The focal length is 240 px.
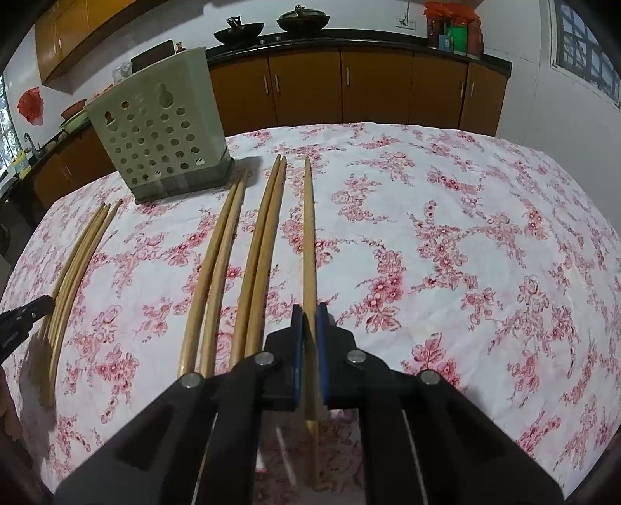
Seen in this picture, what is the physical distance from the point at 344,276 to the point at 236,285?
0.070 meters

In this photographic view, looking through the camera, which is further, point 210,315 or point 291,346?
point 210,315

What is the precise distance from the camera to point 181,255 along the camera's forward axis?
170 mm

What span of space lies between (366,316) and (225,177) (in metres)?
0.195

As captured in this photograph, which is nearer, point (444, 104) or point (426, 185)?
point (426, 185)

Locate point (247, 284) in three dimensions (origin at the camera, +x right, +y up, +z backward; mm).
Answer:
(-39, -19, -146)

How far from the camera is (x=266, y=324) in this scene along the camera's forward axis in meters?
0.131

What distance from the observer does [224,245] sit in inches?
6.66

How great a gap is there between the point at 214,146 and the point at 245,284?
0.143 m

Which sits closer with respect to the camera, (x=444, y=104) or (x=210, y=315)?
(x=210, y=315)

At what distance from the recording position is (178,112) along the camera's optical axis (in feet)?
0.528

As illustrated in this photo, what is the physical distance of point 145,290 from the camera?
0.151 m

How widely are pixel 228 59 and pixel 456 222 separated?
1350 mm

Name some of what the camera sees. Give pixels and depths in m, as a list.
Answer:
- pale green holder (159, 136): 0.174 m
- white cloth (465, 233): 0.163 m

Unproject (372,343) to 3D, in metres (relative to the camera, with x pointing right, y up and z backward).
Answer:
(0.034, -0.048, -0.119)

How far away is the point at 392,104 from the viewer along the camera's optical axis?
3.731 ft

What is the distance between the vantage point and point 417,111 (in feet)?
3.787

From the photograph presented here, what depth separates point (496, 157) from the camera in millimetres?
257
